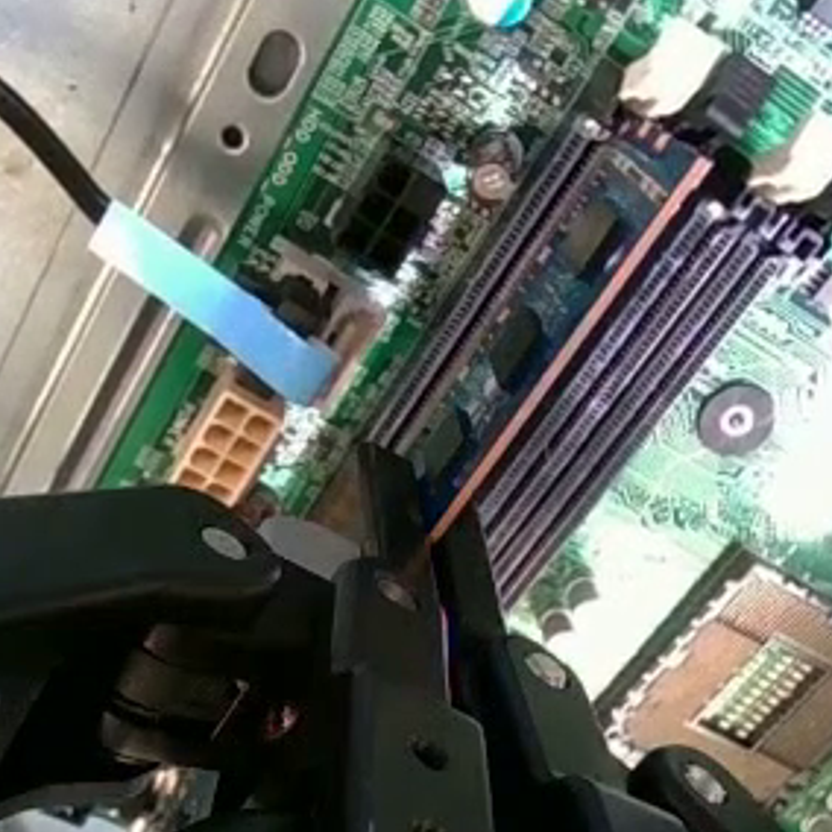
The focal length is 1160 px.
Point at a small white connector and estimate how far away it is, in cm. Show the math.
Location: (229, 432)
Edge pixels: (192, 419), (266, 461)
Size in pixels = √((266 − 192)² + (461 − 419)²) = 85 px
Real size ≈ 1.2 cm
Depth = focal length × real size / size in pixels = 1160 × 1.2 / 85 = 16.4 cm
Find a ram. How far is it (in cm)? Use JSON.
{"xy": [566, 268], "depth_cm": 15.8}
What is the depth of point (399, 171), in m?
0.15
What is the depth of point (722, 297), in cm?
16.3
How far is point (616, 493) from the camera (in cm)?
18.6
